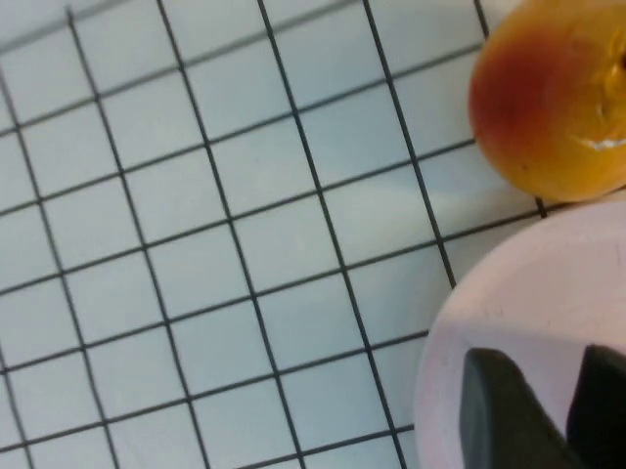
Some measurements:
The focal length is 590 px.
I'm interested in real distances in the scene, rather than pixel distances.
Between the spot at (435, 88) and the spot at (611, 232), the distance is 10.8 centimetres.
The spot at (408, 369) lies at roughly 30.1 centimetres from the camera.
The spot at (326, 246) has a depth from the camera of 31.0 centimetres.
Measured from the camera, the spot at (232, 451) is 31.5 centimetres away.
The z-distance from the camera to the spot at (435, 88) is 30.1 centimetres.
